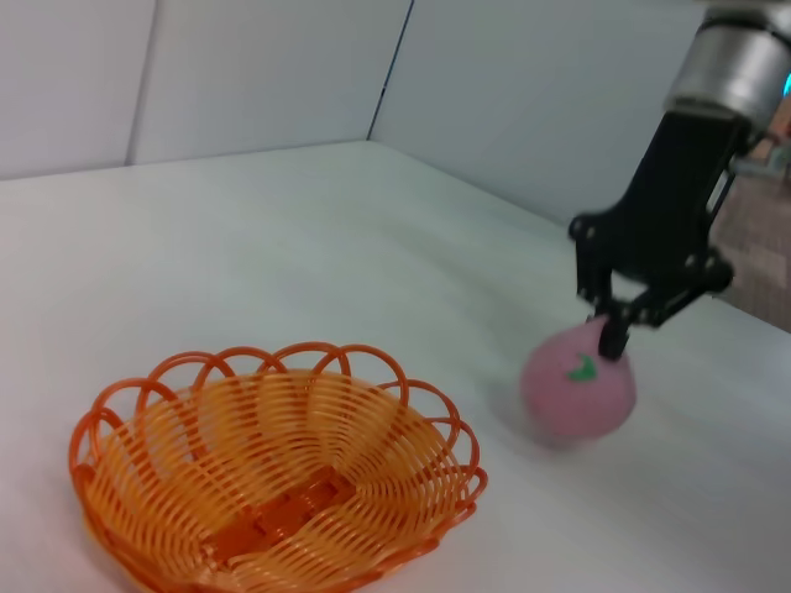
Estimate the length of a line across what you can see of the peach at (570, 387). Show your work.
Actual size ≈ 5.9 cm
Edge pixels: (523, 407), (630, 364)
Size in pixels = √((630 - 523)² + (407 - 364)²) = 115 px
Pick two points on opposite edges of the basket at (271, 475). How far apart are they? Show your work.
Actual size ≈ 15.6 cm
Edge pixels: (69, 468), (480, 468)
Size in pixels = 480 - 69 = 411 px
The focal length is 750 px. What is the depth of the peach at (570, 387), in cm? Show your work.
Depth = focal length × actual size / size in pixels = 750 × 5.9 / 115 = 38.5 cm
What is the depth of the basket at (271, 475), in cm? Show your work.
Depth = focal length × actual size / size in pixels = 750 × 15.6 / 411 = 28.5 cm
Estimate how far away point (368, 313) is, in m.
0.49
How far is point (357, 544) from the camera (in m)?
0.29
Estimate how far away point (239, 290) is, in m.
0.46
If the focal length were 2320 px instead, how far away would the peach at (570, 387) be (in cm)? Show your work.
Depth = focal length × actual size / size in pixels = 2320 × 5.9 / 115 = 119.0 cm
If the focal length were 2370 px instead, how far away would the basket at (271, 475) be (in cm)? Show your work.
Depth = focal length × actual size / size in pixels = 2370 × 15.6 / 411 = 90.0 cm
